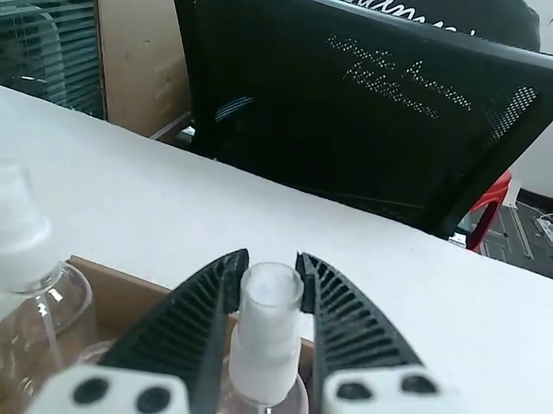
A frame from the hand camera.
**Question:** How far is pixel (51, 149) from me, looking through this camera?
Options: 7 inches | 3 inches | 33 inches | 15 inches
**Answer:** 15 inches

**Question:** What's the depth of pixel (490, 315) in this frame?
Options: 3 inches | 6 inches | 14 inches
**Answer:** 14 inches

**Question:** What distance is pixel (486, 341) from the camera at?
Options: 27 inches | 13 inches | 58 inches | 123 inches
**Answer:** 13 inches

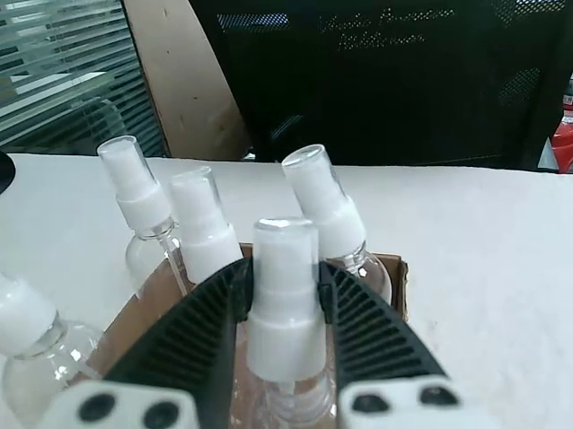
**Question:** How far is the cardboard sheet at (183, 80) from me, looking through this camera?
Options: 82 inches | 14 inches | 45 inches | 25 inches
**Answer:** 45 inches

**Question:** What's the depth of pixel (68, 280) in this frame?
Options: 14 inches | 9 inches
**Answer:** 14 inches

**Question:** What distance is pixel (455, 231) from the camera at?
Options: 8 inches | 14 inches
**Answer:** 14 inches

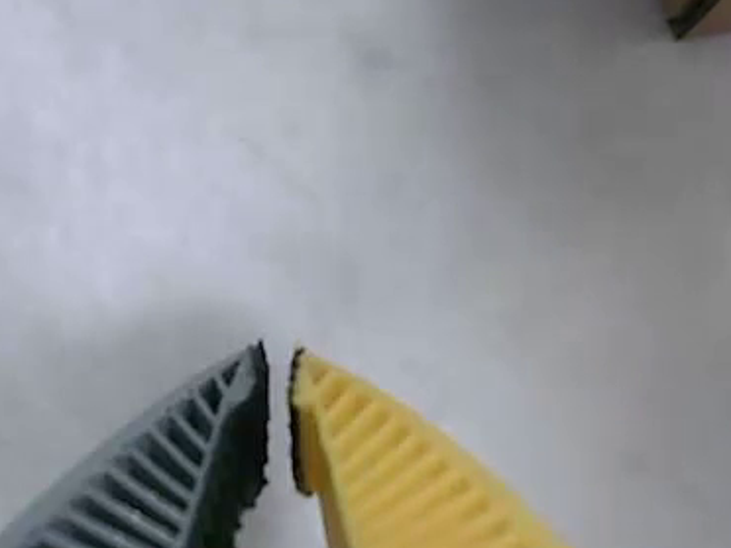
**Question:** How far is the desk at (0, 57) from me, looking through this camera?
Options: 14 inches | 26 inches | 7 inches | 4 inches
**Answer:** 7 inches

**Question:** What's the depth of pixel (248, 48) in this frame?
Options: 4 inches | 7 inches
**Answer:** 7 inches

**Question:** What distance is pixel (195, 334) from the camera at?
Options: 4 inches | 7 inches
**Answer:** 7 inches

